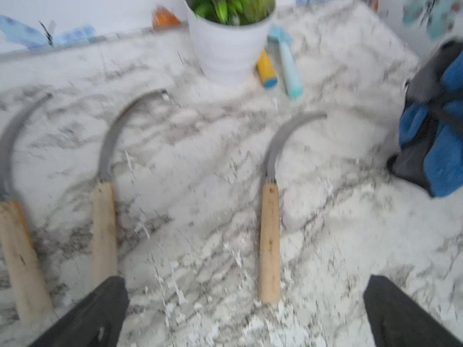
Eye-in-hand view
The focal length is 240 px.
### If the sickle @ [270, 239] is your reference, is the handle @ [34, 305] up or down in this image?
down

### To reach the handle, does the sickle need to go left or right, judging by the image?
left

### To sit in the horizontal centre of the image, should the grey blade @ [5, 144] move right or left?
right

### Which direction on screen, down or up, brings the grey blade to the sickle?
down

